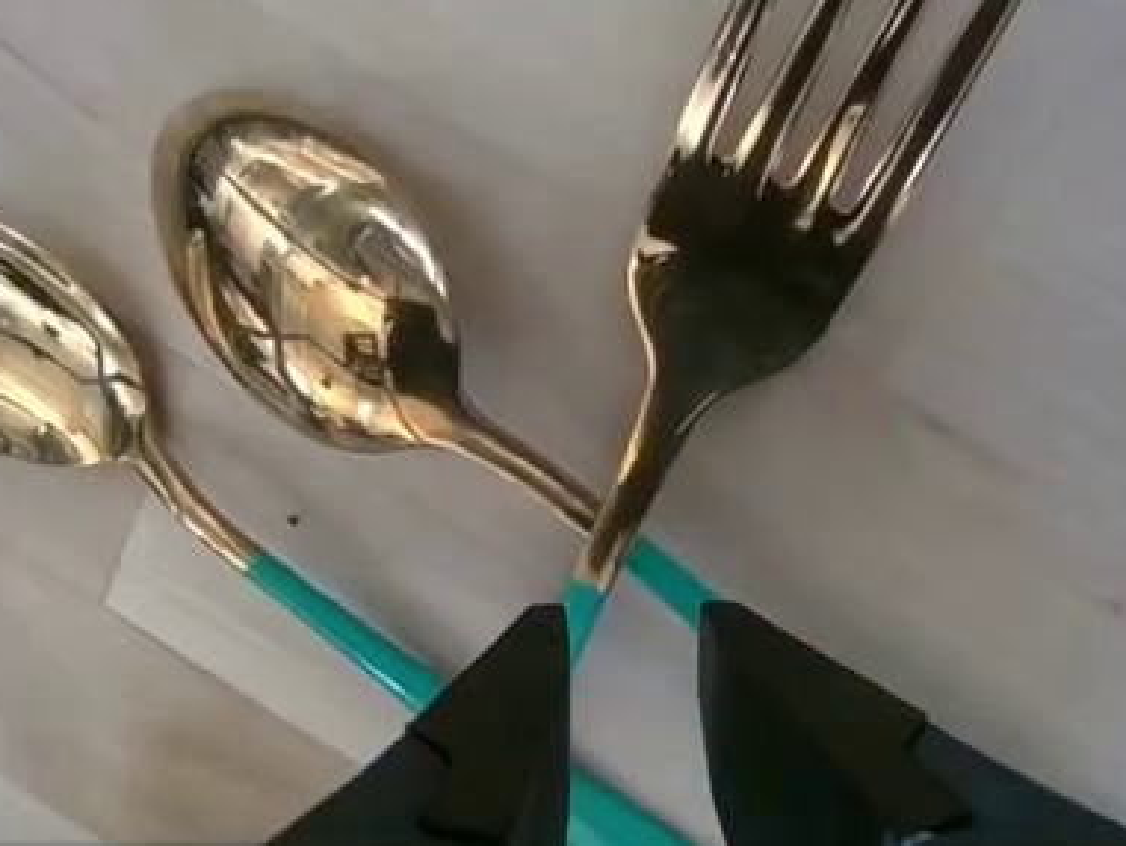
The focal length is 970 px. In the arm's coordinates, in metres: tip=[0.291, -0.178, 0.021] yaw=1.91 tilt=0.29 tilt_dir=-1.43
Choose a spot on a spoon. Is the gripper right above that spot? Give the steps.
Spoon: at (305, 270)
Spot straight below the gripper: (669, 583)
Error right in the image ≈ -0.048 m
Error up in the image ≈ 0.040 m
Image right, in the arm's axes = (cos(yaw), sin(yaw)) = (cos(1.91), sin(1.91)) = (-0.333, 0.943)
Image up, in the arm's axes = (-sin(yaw), cos(yaw)) = (-0.943, -0.333)
Move = error right × image right + error up × image up = -0.048 × (-0.333, 0.943) + 0.040 × (-0.943, -0.333) = (-0.022, -0.059) m
Target = tip + move = (0.291, -0.178) + (-0.022, -0.059) = (0.269, -0.237) m
Distance to move = √((-0.022)² + (-0.059)²) = 0.063 m
Lined up (within 0.02 m)? 0.063 ≥ 0.02, so no
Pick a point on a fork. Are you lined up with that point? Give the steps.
Fork: at (755, 249)
Spot straight below the gripper: (669, 583)
Error right in the image ≈ 0.009 m
Error up in the image ≈ 0.043 m
Image right, in the arm's axes = (cos(yaw), sin(yaw)) = (cos(1.91), sin(1.91)) = (-0.333, 0.943)
Image up, in the arm's axes = (-sin(yaw), cos(yaw)) = (-0.943, -0.333)
Move = error right × image right + error up × image up = 0.009 × (-0.333, 0.943) + 0.043 × (-0.943, -0.333) = (-0.044, -0.006) m
Target = tip + move = (0.291, -0.178) + (-0.044, -0.006) = (0.247, -0.184) m
Distance to move = √((-0.044)² + (-0.006)²) = 0.044 m
Lined up (within 0.02 m)? 0.044 ≥ 0.02, so no
